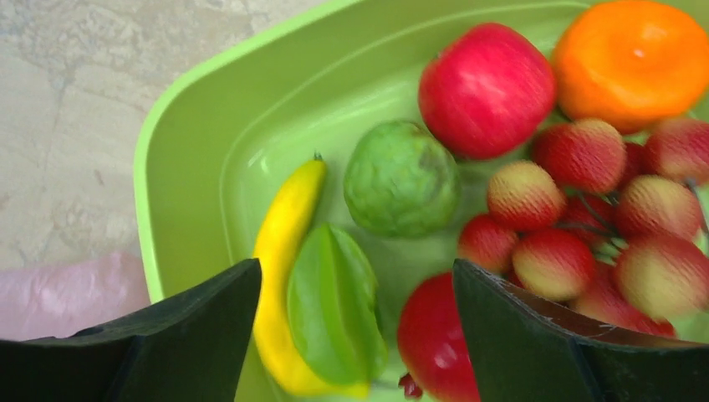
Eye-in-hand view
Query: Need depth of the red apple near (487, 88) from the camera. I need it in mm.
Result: 192mm
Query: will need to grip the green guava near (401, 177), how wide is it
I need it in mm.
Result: 66mm
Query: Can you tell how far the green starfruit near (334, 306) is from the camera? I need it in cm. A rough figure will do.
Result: 21cm
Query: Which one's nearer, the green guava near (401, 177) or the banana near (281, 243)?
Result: the green guava
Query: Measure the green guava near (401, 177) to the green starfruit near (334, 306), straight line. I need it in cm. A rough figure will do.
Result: 8cm
